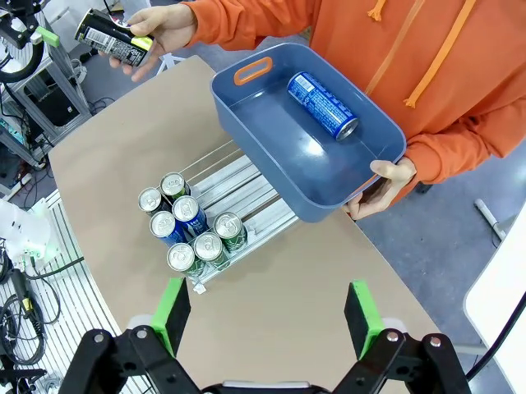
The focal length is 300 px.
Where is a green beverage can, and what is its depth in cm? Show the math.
Pixel: (228, 226)
Endpoints: (220, 237), (242, 223)
Size in pixels = √((242 − 220)² + (237 − 223)²) = 26 px
True size ≈ 4.8 cm
Depth = focal length × true size ÷ size in pixels = 300 × 4.8 ÷ 26 = 55.4 cm
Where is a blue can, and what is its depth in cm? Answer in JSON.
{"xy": [325, 108], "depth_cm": 45.9}
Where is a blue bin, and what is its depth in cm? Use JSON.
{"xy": [316, 172], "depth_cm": 47.5}
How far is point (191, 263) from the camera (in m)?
0.509
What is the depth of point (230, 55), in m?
2.038
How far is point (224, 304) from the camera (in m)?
0.616
